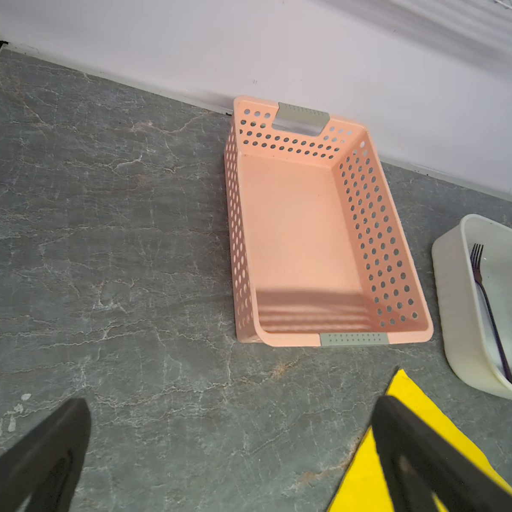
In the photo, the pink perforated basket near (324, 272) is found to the right of the gripper.
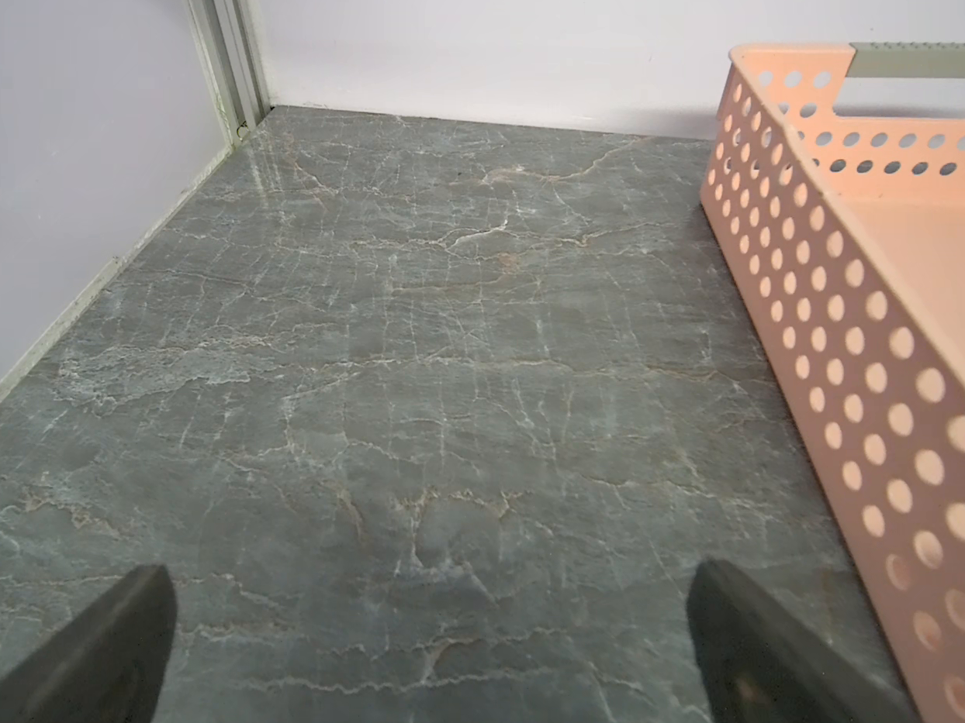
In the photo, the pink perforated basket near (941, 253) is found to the right of the gripper.
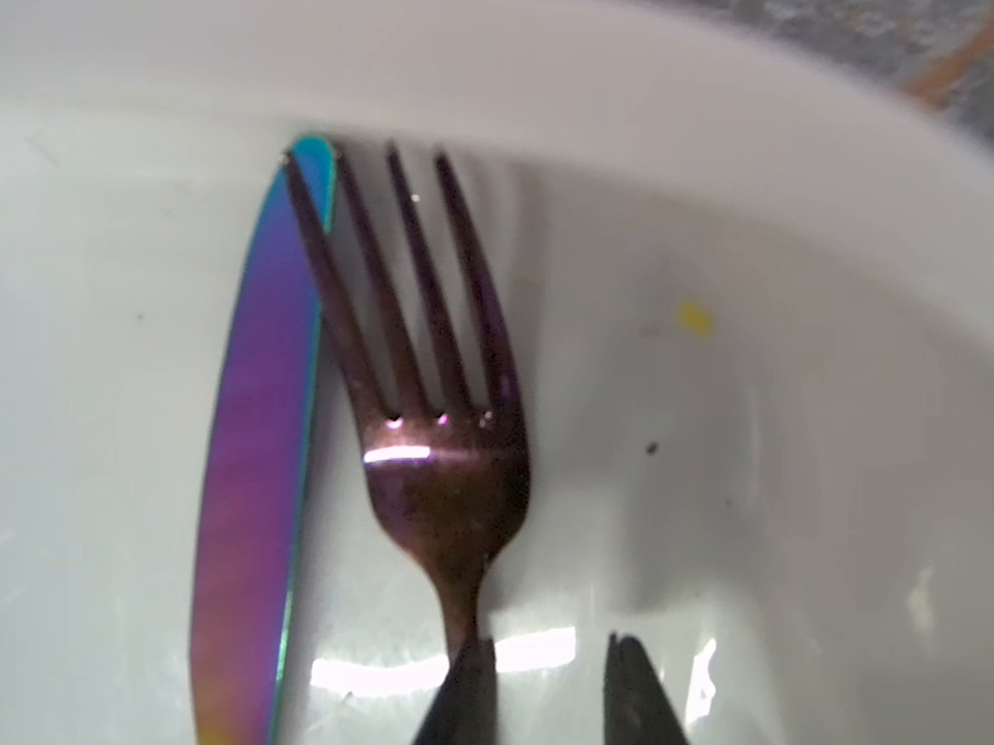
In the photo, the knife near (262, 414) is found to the left of the gripper.
